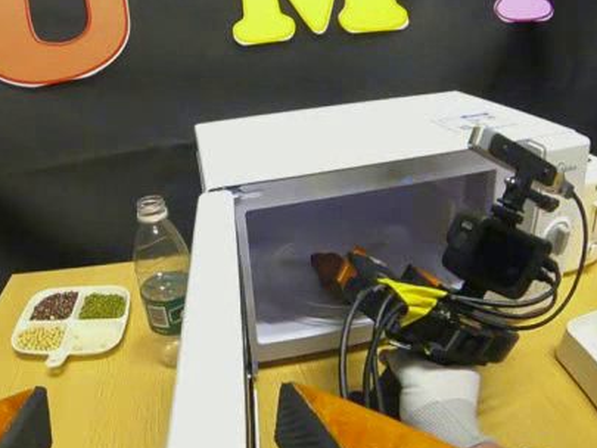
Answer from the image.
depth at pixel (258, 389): 45.3 centimeters
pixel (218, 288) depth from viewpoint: 23.6 centimeters
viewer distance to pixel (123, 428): 39.7 centimeters
